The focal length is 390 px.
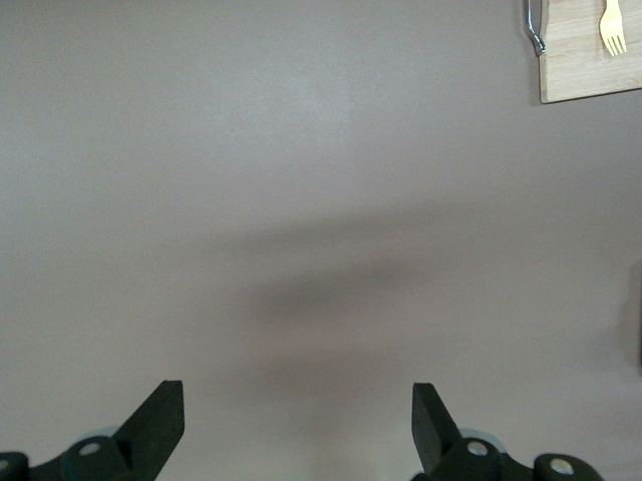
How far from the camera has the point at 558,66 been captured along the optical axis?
491 millimetres

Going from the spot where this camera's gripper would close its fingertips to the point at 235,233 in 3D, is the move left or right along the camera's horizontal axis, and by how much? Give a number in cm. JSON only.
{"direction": "left", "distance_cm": 11.4}

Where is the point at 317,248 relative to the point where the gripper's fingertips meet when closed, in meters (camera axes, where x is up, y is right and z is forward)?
(0.058, 0.001, 0.387)

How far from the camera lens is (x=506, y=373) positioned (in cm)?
60.6

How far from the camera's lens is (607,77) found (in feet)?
1.620

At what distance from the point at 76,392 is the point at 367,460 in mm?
478

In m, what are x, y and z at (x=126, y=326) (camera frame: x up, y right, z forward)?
(-0.122, -0.294, 0.576)

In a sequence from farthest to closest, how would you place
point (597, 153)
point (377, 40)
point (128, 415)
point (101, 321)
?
point (128, 415) > point (101, 321) > point (597, 153) > point (377, 40)

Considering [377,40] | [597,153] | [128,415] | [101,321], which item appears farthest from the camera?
[128,415]

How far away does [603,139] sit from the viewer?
0.521 m

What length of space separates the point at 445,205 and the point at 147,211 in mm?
413

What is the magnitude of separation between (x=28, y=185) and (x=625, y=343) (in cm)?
90.1

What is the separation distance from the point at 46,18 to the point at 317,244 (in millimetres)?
438

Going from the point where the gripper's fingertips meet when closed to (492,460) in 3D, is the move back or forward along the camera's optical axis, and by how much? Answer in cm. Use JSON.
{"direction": "back", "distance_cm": 6.5}

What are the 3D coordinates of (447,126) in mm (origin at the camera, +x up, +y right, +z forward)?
(157, 164, 514)

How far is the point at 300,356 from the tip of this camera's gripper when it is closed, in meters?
0.442

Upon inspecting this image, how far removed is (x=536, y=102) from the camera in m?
0.508

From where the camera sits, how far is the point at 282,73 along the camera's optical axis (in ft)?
1.623

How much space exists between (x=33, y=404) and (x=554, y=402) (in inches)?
32.56

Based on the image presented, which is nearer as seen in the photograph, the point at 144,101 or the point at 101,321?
the point at 144,101

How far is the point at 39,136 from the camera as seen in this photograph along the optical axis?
50.9 cm

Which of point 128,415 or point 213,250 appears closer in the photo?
point 213,250

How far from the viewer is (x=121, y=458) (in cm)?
10.2

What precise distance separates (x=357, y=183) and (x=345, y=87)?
0.410ft

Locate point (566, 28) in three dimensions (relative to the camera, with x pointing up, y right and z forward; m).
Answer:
(0.270, 0.302, 0.480)

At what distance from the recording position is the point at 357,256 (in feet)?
1.822
